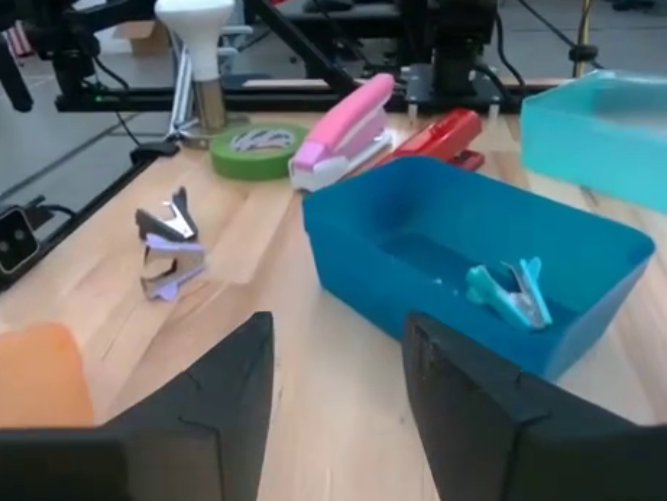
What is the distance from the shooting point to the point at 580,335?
0.243 metres

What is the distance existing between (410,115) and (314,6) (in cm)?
63.0

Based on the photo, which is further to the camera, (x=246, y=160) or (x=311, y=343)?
(x=246, y=160)

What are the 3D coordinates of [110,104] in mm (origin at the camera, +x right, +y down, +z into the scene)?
(-372, -242, 749)

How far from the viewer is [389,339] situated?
0.305 meters

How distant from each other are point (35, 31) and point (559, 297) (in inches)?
30.65

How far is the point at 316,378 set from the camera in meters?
0.278

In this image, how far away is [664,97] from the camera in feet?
1.794

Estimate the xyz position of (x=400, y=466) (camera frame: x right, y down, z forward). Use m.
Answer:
(0.032, 0.106, 0.232)

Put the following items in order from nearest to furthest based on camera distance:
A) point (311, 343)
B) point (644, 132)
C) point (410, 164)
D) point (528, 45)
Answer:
point (311, 343), point (410, 164), point (644, 132), point (528, 45)

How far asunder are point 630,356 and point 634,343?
0.044ft

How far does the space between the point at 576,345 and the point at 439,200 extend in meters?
0.163

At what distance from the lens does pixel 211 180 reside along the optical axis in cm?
51.1

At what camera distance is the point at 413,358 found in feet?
0.317

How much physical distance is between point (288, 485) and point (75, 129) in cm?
372.5

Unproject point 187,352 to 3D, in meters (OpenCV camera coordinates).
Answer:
(-0.095, 0.066, 0.297)

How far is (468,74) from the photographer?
64.4cm

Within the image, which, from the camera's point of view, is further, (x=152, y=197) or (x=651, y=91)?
(x=651, y=91)

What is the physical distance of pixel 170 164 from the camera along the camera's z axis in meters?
0.556

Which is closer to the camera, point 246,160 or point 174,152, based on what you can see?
point 246,160

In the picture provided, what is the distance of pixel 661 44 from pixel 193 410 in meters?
5.058

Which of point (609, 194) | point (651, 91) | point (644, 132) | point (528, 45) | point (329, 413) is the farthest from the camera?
point (528, 45)

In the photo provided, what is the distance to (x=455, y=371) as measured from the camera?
0.079m
